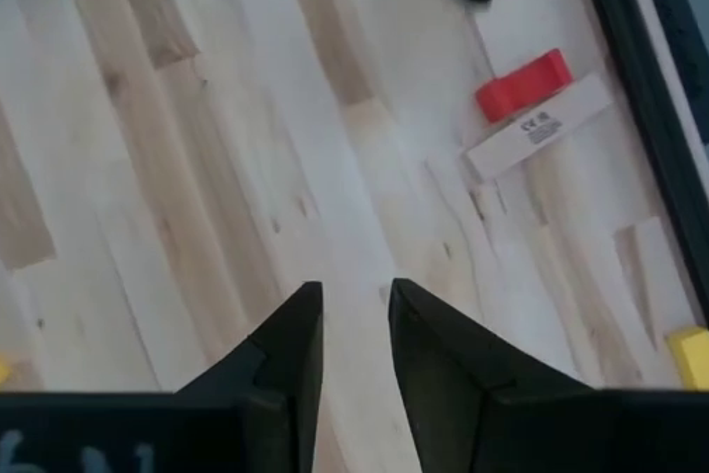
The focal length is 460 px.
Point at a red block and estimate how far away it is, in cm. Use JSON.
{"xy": [521, 89], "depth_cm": 36.1}
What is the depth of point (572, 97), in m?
0.367
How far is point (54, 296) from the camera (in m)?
0.381
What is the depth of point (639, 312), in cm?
37.7
